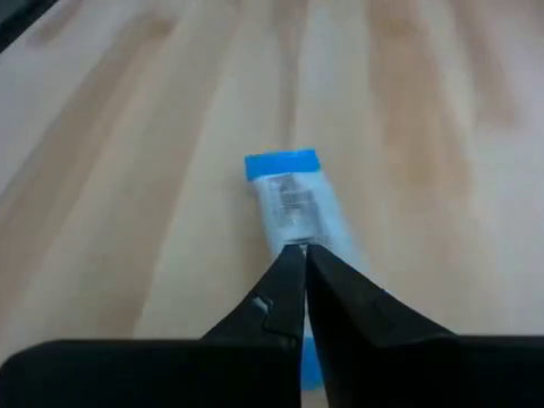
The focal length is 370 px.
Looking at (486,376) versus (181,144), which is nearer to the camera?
(486,376)

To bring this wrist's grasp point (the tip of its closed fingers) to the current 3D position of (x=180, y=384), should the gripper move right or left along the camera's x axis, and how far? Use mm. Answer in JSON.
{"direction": "left", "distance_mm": 21}

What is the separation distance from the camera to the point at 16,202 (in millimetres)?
157

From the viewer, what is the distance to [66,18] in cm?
25.9

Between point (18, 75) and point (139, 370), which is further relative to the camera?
point (18, 75)

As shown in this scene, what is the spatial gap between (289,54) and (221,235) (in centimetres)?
14.3

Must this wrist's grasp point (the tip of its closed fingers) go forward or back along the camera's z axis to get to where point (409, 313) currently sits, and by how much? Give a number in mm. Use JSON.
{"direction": "back", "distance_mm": 42}

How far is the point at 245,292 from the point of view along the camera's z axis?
13.4 centimetres

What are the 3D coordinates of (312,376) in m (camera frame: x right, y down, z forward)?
(0.013, 0.054, 0.116)

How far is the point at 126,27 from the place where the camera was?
25.3cm

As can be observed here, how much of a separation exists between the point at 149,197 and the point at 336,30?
0.605 ft

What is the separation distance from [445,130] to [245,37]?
0.143m

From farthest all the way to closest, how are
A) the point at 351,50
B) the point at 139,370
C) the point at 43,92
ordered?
1. the point at 351,50
2. the point at 43,92
3. the point at 139,370

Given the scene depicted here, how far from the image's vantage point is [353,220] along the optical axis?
0.511 feet

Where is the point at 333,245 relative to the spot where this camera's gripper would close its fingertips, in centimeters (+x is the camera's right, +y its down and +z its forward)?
(1.2, -0.2, 3.2)

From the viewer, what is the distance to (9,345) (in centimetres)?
12.1

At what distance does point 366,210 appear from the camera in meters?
0.159

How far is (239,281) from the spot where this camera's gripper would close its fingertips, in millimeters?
39

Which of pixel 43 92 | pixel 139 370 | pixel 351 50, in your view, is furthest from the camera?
pixel 351 50

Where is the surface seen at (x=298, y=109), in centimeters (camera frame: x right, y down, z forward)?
(1.5, -5.2, 20.1)

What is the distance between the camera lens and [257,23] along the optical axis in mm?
262

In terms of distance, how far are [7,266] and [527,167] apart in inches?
9.13

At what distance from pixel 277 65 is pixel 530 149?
0.149 metres

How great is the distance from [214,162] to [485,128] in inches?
5.70

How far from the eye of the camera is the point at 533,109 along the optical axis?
0.679ft

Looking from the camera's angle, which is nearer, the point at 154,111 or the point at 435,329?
the point at 435,329

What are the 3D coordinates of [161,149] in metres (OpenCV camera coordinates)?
(-0.053, -0.027, 0.179)
